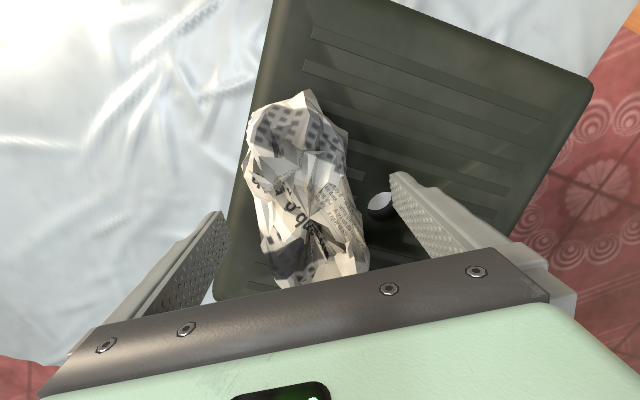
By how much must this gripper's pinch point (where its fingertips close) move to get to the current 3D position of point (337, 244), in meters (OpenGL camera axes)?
(0.019, -0.023, 0.007)

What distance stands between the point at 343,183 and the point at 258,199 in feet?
0.178

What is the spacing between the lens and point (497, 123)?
0.663 ft

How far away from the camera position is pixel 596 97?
436 millimetres

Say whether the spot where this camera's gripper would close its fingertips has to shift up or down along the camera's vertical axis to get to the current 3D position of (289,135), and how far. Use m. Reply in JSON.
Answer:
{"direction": "up", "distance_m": 0.042}

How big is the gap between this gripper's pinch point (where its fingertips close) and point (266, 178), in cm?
4.7

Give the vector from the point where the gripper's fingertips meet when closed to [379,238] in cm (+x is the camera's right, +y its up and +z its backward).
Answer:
(5.7, -2.6, -4.6)

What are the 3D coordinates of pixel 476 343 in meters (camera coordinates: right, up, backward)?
(0.027, -0.025, -0.049)

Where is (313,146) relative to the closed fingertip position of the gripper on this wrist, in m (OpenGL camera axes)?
(0.004, 0.035, 0.033)

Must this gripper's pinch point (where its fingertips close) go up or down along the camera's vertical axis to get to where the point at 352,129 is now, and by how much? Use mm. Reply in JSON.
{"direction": "up", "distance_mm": 56}

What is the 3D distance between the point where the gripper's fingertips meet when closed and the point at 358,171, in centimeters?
5.2

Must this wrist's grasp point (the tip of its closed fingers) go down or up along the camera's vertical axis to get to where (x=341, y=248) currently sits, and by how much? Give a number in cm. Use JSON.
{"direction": "down", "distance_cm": 2.5}

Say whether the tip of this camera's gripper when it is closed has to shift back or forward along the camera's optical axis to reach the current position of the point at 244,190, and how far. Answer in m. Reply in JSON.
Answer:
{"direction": "forward", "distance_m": 0.027}

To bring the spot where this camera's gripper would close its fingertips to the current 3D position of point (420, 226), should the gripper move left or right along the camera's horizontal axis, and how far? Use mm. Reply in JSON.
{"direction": "right", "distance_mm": 56}

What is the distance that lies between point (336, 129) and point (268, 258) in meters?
0.092

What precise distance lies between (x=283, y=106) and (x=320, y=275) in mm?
106

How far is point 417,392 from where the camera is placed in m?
0.043

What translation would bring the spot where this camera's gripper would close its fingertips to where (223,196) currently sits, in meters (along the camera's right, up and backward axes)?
(-0.152, 0.012, -0.277)

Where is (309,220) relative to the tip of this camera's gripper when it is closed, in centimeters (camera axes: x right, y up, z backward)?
(0.1, -0.7, 1.1)

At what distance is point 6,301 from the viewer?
1.702 feet
